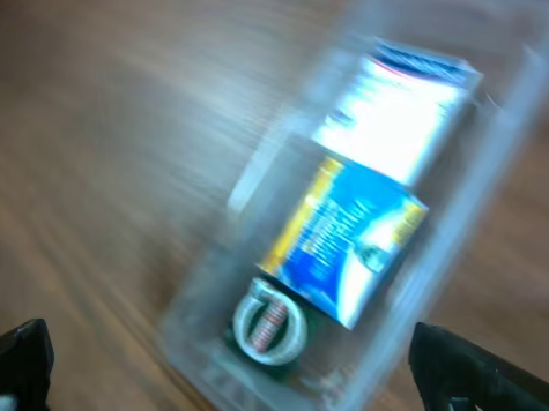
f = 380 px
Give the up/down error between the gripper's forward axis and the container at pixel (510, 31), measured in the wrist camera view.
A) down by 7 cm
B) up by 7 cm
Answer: B
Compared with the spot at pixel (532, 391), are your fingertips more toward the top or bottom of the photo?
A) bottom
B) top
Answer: B
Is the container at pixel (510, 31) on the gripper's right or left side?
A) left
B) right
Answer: B
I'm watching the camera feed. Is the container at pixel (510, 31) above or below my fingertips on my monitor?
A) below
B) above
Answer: B
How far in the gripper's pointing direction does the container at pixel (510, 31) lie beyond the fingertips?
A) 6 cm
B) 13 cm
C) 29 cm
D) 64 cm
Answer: C
